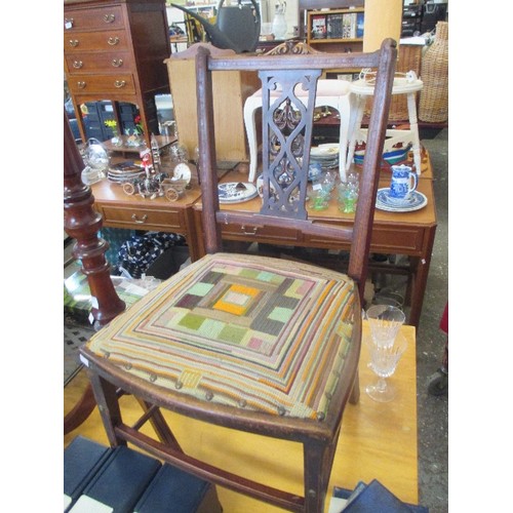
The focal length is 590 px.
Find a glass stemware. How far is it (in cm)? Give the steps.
Location: (385, 367)
Endpoints: (378, 401), (399, 333)
Span in pixels = sqrt((399 - 378)**2 + (401 - 333)**2) = 71 px
Actual span ~ 14.7 cm
Depth = focal length * actual span / span in pixels = 590 * 14.7 / 71 = 122.2 cm
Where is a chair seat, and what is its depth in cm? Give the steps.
Location: (240, 333)
Endpoints: (88, 342), (357, 331)
Span in pixels = sqrt((357 - 88)**2 + (342 - 331)**2) = 269 px
Actual span ~ 43.3 cm
Depth = focal length * actual span / span in pixels = 590 * 43.3 / 269 = 95.0 cm
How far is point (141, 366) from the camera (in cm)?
93.2
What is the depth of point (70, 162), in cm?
101.6
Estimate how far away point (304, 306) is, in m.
0.989
